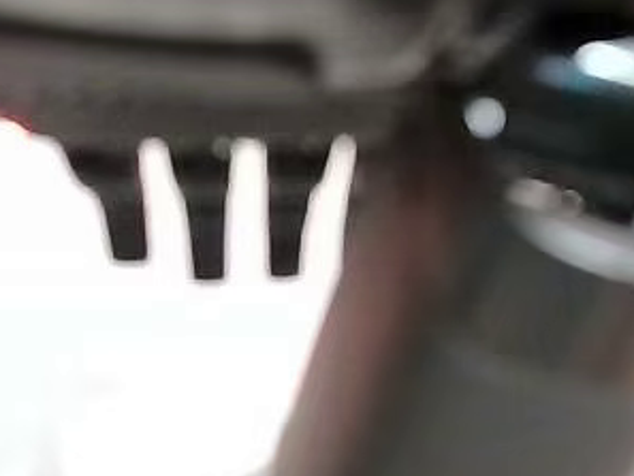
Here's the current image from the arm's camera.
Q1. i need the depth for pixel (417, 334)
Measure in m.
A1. 0.057 m

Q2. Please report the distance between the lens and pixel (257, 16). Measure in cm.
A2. 5.0 cm

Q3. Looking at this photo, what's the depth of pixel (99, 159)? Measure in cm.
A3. 12.6 cm

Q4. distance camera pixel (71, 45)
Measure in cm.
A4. 5.2 cm

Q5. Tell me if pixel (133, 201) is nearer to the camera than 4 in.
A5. no

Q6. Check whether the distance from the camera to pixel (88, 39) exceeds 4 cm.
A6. yes

